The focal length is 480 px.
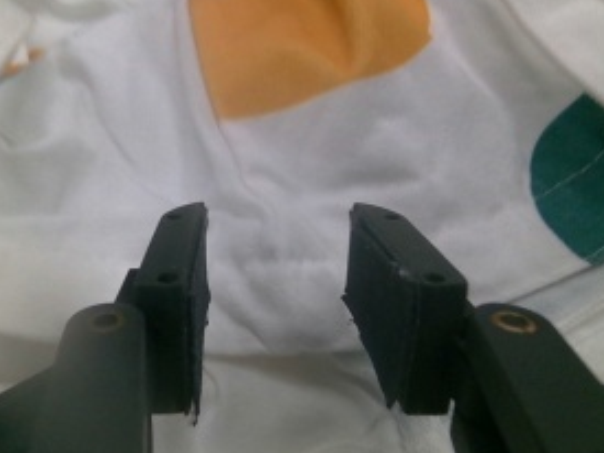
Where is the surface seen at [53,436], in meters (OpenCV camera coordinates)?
(-0.026, 0.022, 0.047)

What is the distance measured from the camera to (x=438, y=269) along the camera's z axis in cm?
7.9

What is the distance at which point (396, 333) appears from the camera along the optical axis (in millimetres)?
80

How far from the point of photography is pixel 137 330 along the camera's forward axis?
6.4cm

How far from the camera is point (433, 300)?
0.07 meters

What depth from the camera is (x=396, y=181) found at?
144mm

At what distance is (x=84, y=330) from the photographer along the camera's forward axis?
0.211ft

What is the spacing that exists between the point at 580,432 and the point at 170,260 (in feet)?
0.19

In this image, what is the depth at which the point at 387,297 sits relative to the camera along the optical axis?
0.271ft

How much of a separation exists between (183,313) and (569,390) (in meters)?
0.05

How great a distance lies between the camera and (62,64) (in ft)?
0.52

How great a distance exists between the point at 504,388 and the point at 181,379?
4.4cm

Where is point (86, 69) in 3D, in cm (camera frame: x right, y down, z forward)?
(-7.6, -5.6, 15.9)

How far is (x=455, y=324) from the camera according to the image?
0.247ft

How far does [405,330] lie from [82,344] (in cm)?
4.8

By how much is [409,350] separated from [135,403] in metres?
0.04

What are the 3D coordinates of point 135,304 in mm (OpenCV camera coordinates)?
(-26, 12, 71)
